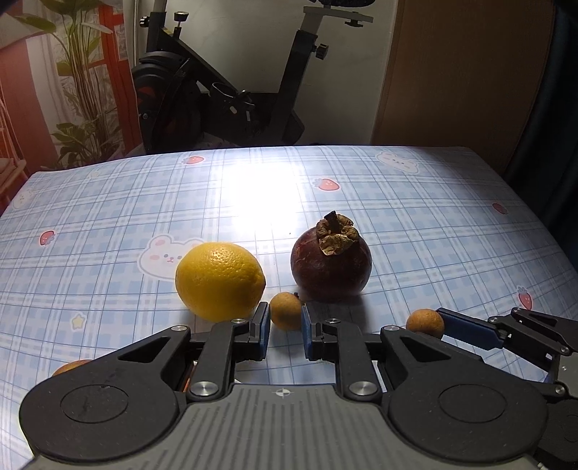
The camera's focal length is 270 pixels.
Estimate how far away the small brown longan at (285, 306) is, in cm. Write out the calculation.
True size ≈ 2.7 cm
Edges: (285, 291), (285, 330)
Size in pixels = 330 − 291 = 39 px
Distance from the camera = focal length × true size / size in pixels = 270 × 2.7 / 39 = 18.7 cm
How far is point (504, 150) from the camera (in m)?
0.398
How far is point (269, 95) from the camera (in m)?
0.792
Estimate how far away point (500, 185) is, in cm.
34.8
